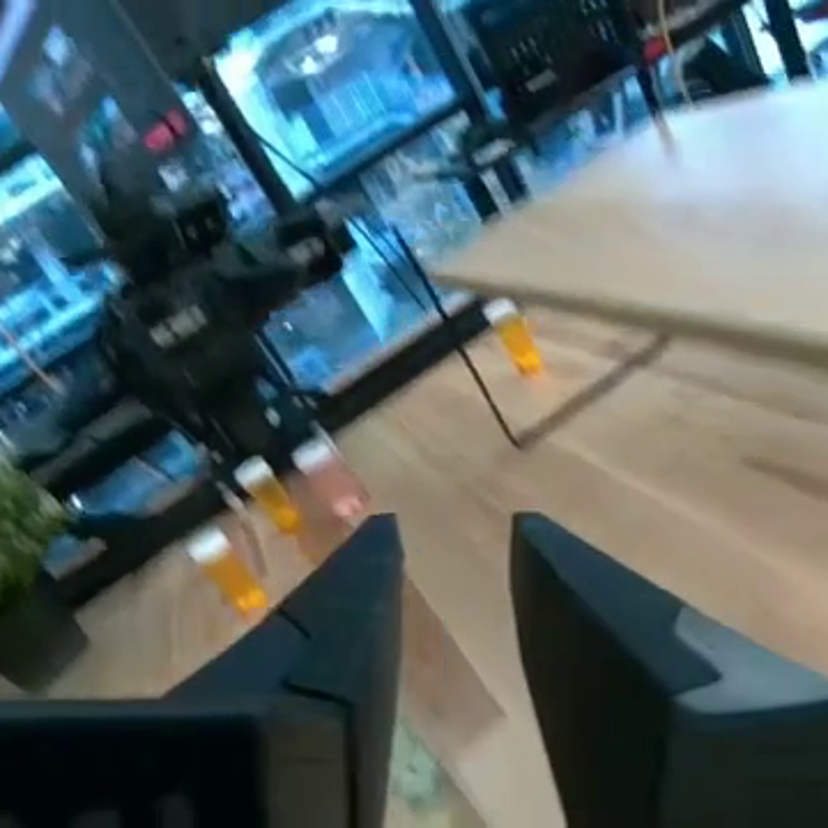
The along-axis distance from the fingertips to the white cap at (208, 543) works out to 0.36 m.
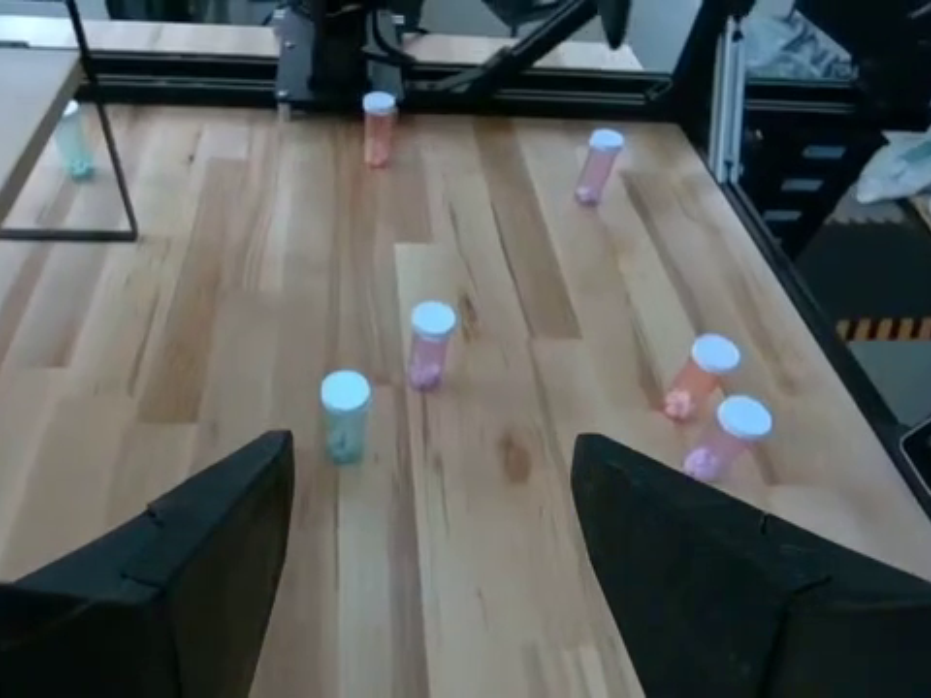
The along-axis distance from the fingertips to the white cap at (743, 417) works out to 0.21 m.
